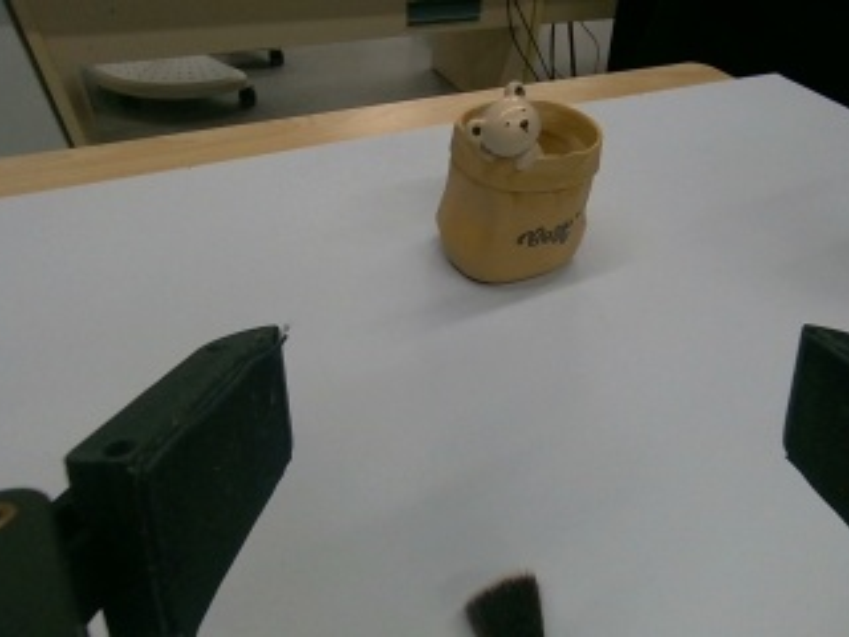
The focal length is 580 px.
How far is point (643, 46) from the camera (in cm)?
146.3
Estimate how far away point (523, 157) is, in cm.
27.0
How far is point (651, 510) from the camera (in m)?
0.23
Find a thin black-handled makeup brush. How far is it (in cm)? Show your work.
Location: (502, 609)
Endpoints: (468, 605), (539, 605)
Apparent span = 539 - 468 = 71 px
Actual span ≈ 2.4 cm
Distance from the camera = focal length · actual span / apparent span = 580 · 2.4 / 71 = 19.6 cm
